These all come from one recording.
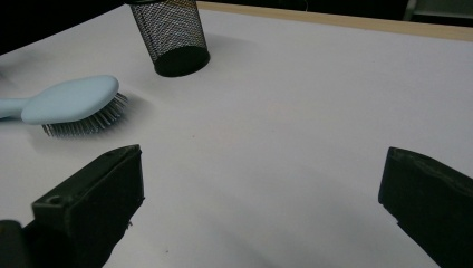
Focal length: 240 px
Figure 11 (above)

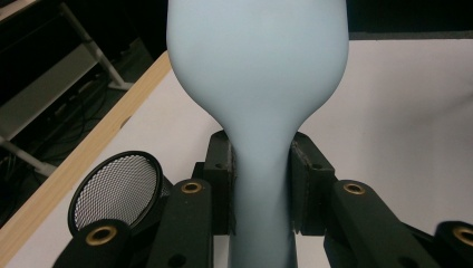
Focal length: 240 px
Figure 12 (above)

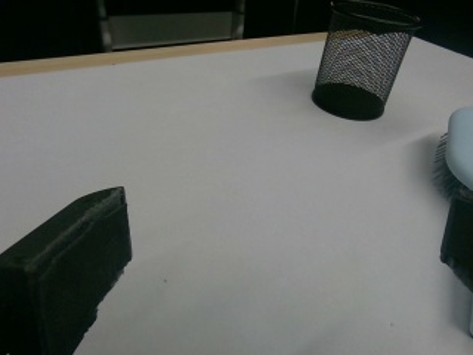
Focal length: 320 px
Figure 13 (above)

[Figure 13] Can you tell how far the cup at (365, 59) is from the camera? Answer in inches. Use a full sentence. Looking through the camera, the cup at (365, 59) is about 11.6 inches away.
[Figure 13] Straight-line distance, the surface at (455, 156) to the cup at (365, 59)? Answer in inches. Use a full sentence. The surface at (455, 156) and the cup at (365, 59) are 4.8 inches apart.
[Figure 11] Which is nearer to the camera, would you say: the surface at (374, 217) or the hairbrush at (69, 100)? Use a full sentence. Between the surface at (374, 217) and the hairbrush at (69, 100), the one closer to the camera is the surface at (374, 217).
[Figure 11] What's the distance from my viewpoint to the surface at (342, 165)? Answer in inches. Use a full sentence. In camera coordinates, the surface at (342, 165) has a depth of 7.6 inches.
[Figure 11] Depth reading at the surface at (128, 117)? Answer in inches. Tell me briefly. The depth at the surface at (128, 117) is 11.1 inches.
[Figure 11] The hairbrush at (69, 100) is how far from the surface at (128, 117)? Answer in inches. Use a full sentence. A straight line from the surface at (128, 117) to the hairbrush at (69, 100) would be 2.3 inches long.
